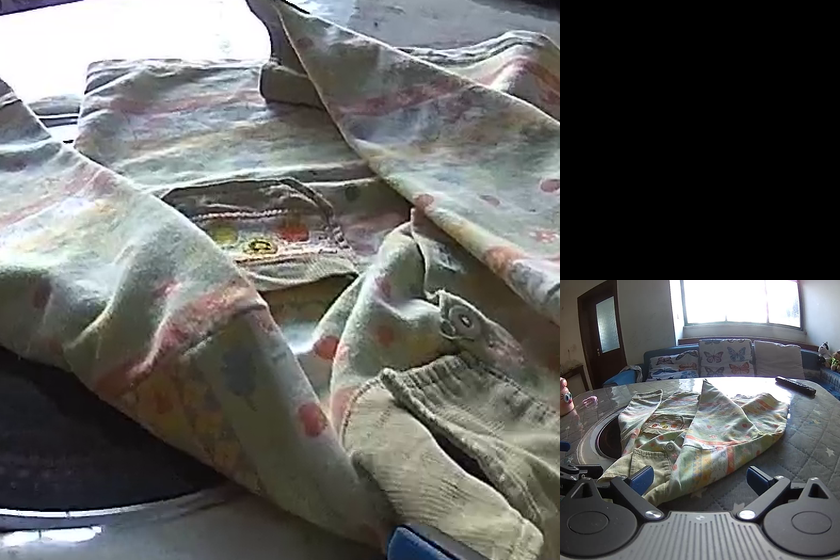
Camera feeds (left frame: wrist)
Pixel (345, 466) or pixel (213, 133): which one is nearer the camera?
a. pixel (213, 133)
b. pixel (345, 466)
b
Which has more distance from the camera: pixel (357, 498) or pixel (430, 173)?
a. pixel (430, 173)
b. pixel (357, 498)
a
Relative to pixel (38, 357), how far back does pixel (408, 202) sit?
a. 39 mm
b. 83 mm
b
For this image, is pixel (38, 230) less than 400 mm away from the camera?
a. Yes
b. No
a
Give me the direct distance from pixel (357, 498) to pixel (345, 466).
9 mm
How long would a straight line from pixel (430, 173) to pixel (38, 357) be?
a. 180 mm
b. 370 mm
a
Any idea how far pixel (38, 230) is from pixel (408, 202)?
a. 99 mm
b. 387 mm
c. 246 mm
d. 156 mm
d
